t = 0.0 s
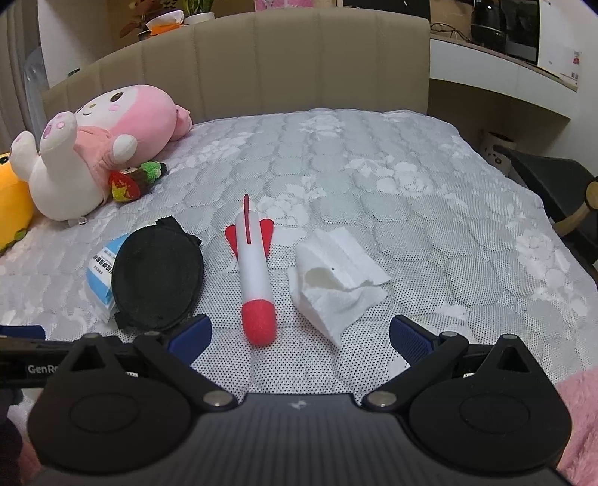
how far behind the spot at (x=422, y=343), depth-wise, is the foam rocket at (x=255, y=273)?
17.0 cm
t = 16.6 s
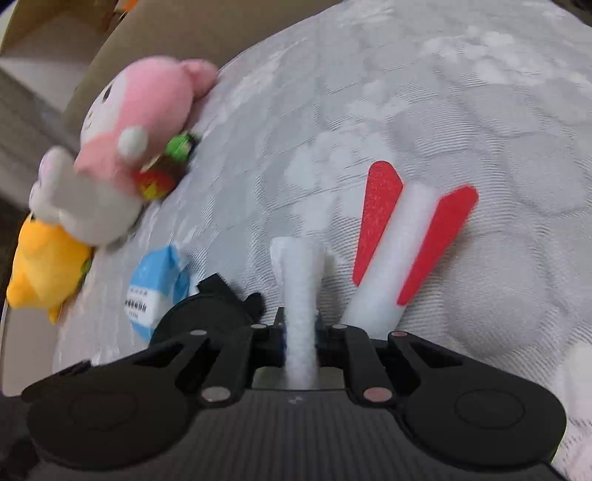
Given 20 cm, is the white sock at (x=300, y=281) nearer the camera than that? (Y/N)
Y
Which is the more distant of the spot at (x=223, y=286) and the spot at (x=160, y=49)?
the spot at (x=160, y=49)
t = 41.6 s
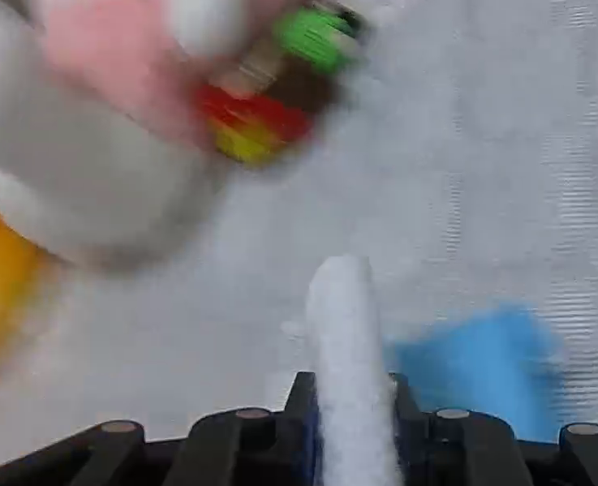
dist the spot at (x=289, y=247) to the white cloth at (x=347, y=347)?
21.6 cm
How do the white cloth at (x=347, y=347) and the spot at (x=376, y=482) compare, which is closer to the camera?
the spot at (x=376, y=482)
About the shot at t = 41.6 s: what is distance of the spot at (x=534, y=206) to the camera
24.9 cm
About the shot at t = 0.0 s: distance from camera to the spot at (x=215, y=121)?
75.1 cm
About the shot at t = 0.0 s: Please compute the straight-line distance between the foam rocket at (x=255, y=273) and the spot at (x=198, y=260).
7.9 cm
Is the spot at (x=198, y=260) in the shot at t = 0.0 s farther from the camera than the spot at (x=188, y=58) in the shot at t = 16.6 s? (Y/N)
N
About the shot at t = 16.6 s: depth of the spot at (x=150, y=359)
6.9 cm
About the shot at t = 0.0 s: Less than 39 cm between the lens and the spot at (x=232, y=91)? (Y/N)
N
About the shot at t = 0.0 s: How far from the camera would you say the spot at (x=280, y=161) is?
50.2 cm
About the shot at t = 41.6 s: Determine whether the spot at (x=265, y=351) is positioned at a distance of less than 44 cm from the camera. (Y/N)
Y
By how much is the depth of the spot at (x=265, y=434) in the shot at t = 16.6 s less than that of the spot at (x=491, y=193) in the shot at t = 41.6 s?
22.5 cm
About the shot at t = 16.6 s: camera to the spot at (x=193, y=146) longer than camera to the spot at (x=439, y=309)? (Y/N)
Y
